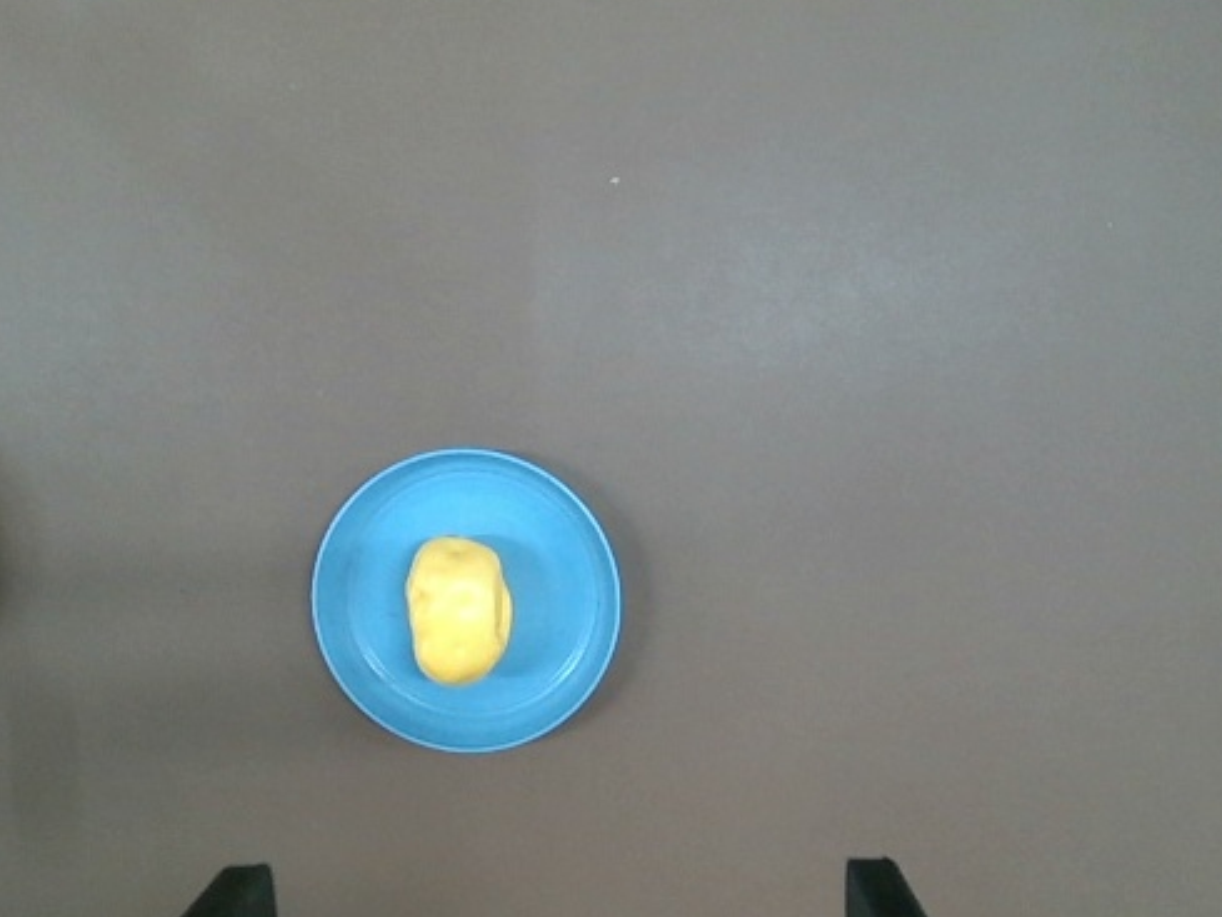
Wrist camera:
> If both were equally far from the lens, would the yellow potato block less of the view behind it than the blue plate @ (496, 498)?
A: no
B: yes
B: yes
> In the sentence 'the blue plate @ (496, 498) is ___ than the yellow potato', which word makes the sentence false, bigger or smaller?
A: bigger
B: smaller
B: smaller
